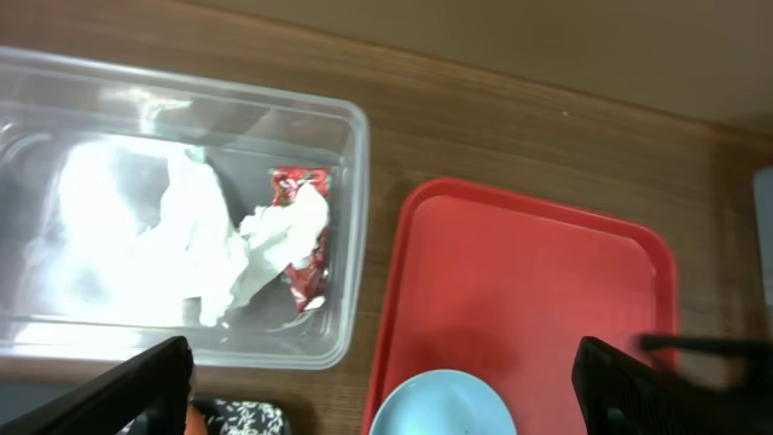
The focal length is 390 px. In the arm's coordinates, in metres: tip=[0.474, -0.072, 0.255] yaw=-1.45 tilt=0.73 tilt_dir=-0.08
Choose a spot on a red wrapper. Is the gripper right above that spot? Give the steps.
Red wrapper: at (307, 278)
Going straight down, the gripper lands at: (340, 335)
Offset right in the image: about -0.024 m
Offset up in the image: about 0.043 m
Image right, in the arm's axes = (cos(yaw), sin(yaw)) = (cos(-1.45), sin(-1.45)) = (0.121, -0.993)
Image up, in the arm's axes = (-sin(yaw), cos(yaw)) = (0.993, 0.121)
Move = offset right * image right + offset up * image up = -0.024 * (0.121, -0.993) + 0.043 * (0.993, 0.121) = (0.040, 0.029) m
Goal = tip + move = (0.474, -0.072) + (0.040, 0.029) = (0.514, -0.043) m
Distance to move = sqrt(0.040^2 + 0.029^2) = 0.049 m
Lined up (within 0.02 m)? 0.049 >= 0.02, so no
